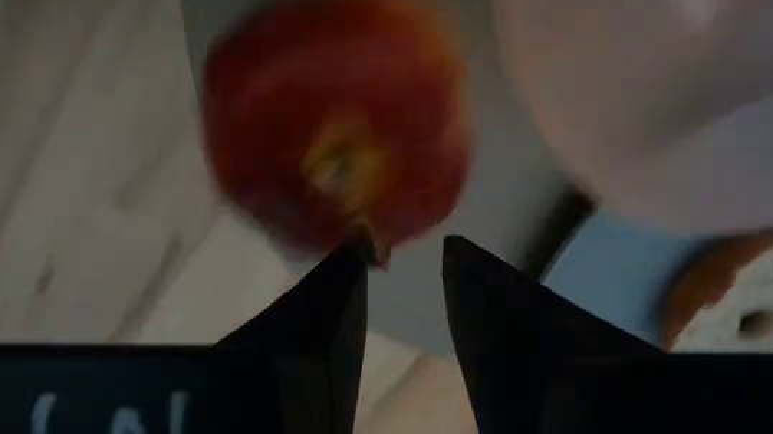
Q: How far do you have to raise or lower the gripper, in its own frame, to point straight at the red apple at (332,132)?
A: 2.8 centimeters up
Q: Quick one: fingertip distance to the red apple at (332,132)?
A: Approximately 3.6 centimeters
